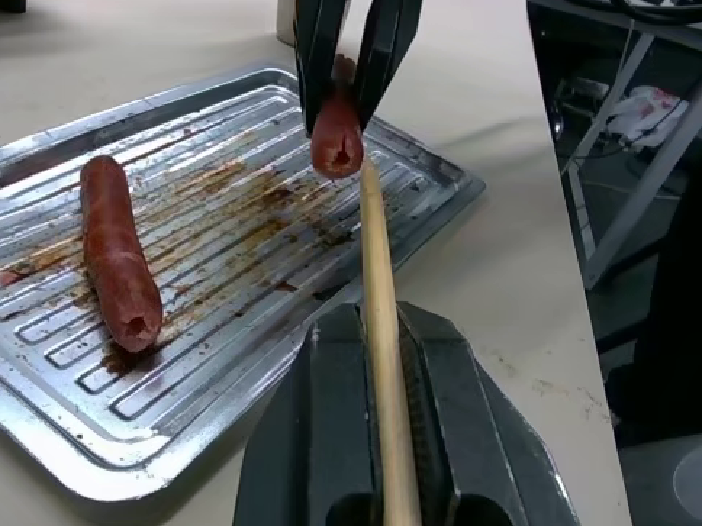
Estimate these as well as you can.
Operator: Report the depth value at the wooden skewer seen at (380, 374). Tell me briefly.
Robot: Estimated at 3 inches.
Operator: Need to know if pixel (270, 28) is further from the camera than pixel (64, 271).
Robot: Yep.
Operator: Would you say pixel (472, 289) or pixel (215, 476) is farther from the camera? Tell me briefly.
Robot: Pixel (472, 289), by depth.
Operator: How far does pixel (22, 489) lie from the point of view of this shot? Tell me briefly.
Robot: Approximately 5 inches.
Operator: Pixel (52, 187) — depth? Tell me briefly.
Robot: The camera is 9 inches from pixel (52, 187).
Operator: What depth would a depth sensor at the camera report for pixel (424, 236)? Tell me briefly.
Robot: Around 9 inches.
